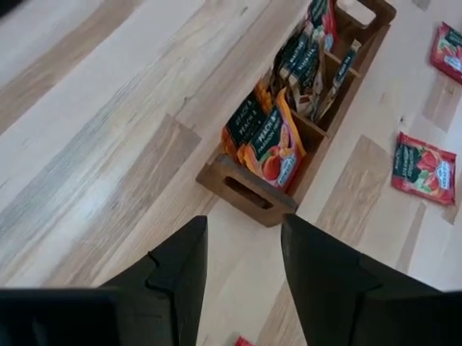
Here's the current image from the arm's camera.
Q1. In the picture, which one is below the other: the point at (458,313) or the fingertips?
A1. The point at (458,313).

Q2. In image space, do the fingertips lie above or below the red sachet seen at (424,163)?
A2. Below.

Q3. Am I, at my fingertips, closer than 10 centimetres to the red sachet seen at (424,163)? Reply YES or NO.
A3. NO.

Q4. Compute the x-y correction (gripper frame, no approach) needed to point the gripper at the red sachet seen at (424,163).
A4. Right 21.2 centimetres and down 4.7 centimetres.

